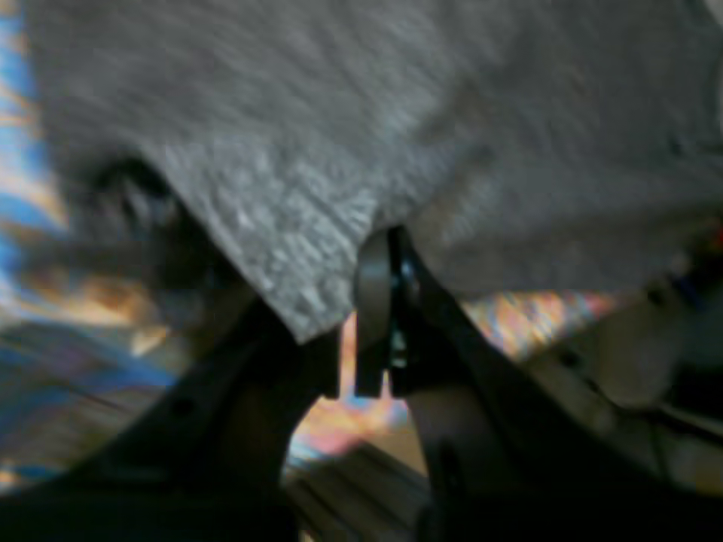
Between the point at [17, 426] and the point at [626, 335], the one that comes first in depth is the point at [17, 426].
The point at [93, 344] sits 136 mm from the camera.
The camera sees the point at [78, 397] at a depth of 133 mm.
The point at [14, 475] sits 125 mm from the camera.
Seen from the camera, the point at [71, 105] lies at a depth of 121 mm.
